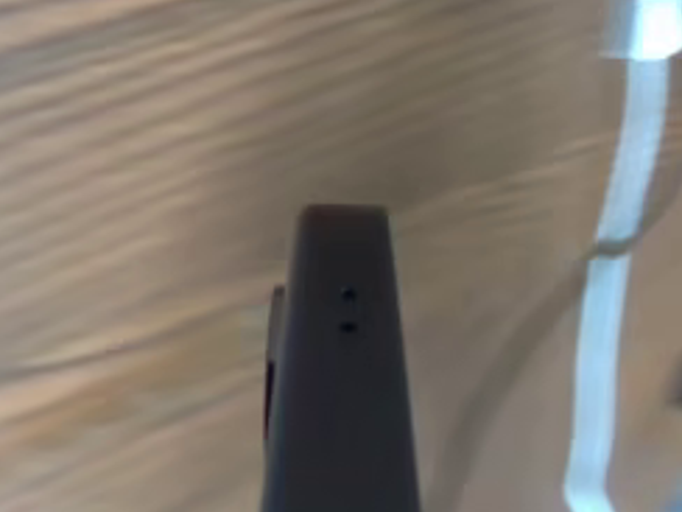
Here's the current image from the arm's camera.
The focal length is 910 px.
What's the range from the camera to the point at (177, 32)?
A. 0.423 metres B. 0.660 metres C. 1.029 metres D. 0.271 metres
D
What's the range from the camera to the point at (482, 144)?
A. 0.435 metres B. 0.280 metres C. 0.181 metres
A
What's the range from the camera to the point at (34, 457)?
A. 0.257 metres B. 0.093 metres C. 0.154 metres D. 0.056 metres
A
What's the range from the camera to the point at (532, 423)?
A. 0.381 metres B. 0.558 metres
B
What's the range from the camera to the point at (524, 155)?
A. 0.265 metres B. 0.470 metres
B
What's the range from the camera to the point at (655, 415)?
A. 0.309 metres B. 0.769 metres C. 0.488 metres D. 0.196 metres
B
